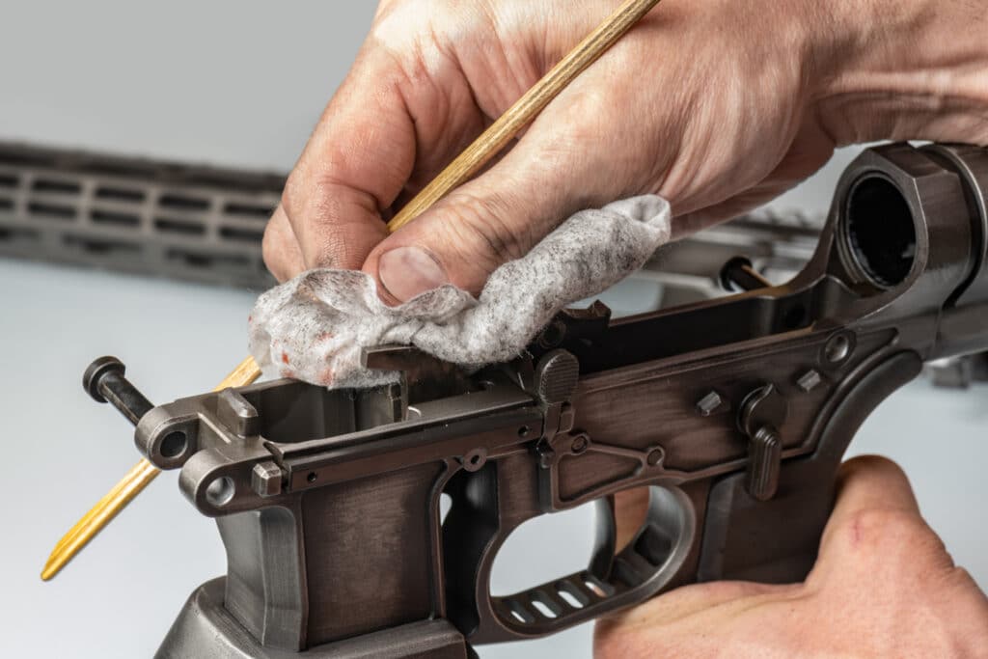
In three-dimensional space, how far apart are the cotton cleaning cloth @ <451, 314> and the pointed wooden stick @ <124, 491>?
9.3 cm

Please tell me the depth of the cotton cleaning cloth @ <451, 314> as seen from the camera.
43.0 cm

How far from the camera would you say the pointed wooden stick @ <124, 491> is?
45.9 cm

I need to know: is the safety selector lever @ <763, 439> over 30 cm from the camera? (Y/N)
Y

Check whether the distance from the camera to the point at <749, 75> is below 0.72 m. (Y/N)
Y

